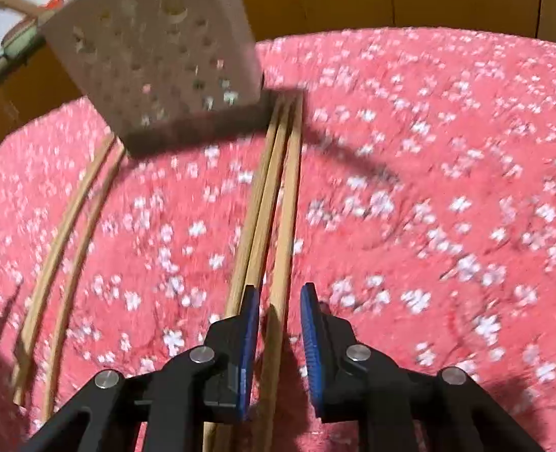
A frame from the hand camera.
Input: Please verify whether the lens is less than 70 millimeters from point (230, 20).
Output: no
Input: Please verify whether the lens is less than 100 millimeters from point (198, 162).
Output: no
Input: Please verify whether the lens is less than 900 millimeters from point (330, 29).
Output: no
